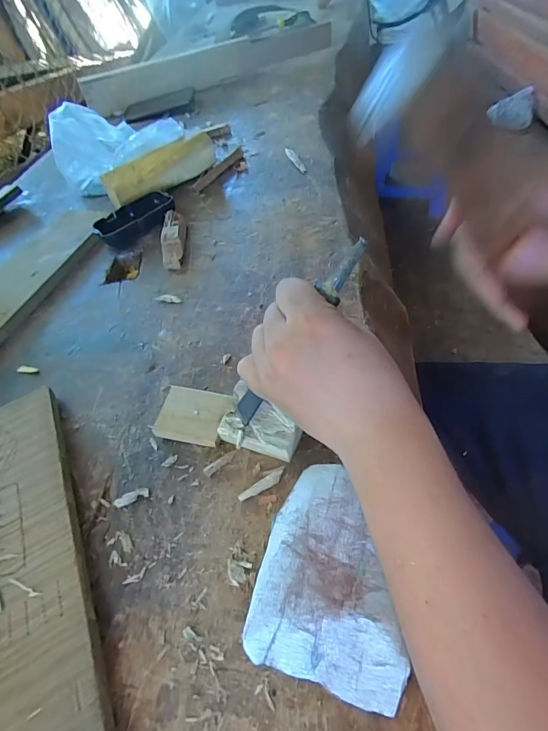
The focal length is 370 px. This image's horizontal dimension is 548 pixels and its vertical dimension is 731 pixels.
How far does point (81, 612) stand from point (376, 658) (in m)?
0.173

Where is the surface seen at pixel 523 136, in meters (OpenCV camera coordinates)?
(1.170, -1.077, 1.756)

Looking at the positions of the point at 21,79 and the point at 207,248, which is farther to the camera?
the point at 21,79

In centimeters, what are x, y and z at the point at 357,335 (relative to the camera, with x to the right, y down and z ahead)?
(5.0, -1.8, 22.3)

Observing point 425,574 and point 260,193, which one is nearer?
point 425,574

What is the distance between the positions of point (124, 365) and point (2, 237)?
0.367 meters

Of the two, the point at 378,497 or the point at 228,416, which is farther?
the point at 228,416

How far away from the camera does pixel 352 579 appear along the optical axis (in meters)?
0.222

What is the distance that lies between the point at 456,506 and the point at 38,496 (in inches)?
11.05

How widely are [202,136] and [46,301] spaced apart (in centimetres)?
33.4

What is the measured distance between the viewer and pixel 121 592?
24.3 cm

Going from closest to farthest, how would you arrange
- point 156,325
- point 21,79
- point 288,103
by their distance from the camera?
point 156,325, point 288,103, point 21,79

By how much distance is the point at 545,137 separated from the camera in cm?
169.5

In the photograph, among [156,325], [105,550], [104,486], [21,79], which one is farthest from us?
[21,79]

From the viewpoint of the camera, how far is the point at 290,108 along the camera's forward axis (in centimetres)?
73.5

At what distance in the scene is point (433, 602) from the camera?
0.172 m

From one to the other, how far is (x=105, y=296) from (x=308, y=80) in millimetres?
716

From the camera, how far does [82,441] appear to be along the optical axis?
31.9cm

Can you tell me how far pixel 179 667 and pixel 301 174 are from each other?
579mm

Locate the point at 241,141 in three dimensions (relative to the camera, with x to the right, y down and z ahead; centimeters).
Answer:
(-5.7, -39.7, 66.5)

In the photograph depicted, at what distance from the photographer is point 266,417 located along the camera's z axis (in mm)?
284

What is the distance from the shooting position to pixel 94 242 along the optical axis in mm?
492

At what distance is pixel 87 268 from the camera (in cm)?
47.7
